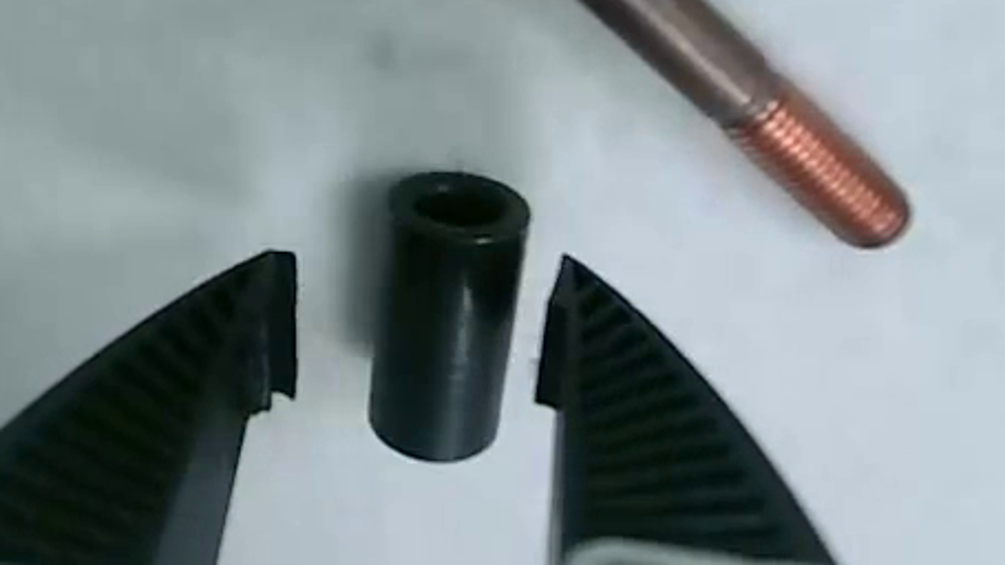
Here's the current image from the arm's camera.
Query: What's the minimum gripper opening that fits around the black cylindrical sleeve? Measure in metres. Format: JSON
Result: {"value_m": 0.017}
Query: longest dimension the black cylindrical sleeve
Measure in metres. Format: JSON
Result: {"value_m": 0.038}
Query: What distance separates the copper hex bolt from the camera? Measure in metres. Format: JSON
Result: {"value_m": 0.111}
